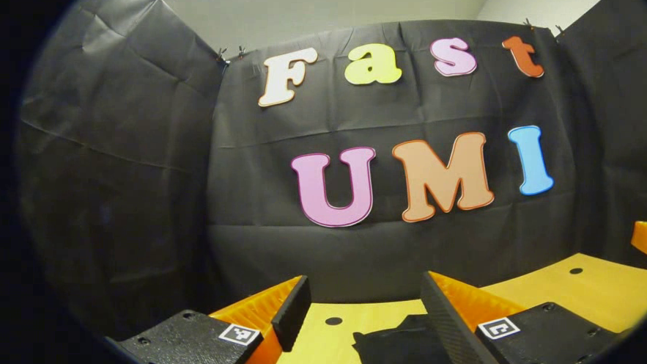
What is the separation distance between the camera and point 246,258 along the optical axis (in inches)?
32.38

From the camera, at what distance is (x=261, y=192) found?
85.2 cm

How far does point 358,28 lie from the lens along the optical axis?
2.722 ft

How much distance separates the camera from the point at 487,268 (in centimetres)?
58.8

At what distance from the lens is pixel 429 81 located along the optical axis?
2.319 feet

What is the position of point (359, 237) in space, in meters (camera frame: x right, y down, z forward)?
(0.111, 0.205, 0.726)

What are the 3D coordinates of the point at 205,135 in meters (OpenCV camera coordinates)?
(-0.524, -0.214, 0.906)

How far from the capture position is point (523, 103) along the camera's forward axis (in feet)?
1.87

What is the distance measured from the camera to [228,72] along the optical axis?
1.02m

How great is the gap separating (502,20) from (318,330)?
2463 millimetres

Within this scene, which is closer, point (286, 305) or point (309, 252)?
point (286, 305)

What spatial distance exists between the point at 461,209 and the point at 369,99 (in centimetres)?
53.7

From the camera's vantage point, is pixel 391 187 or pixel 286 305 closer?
pixel 286 305

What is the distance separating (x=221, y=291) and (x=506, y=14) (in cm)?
271.4

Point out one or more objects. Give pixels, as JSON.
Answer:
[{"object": "black garment", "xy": [402, 355]}]

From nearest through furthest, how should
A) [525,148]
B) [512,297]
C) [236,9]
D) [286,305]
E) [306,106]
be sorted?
[286,305], [512,297], [525,148], [306,106], [236,9]

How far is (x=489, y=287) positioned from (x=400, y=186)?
51.8 centimetres

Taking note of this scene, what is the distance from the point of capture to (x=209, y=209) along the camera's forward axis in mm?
901
